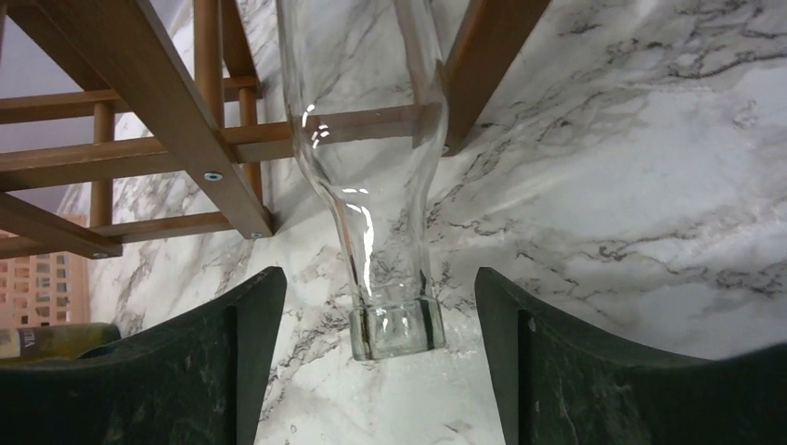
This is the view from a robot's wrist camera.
From the end effector fingertips to the bottle it is 442 millimeters.
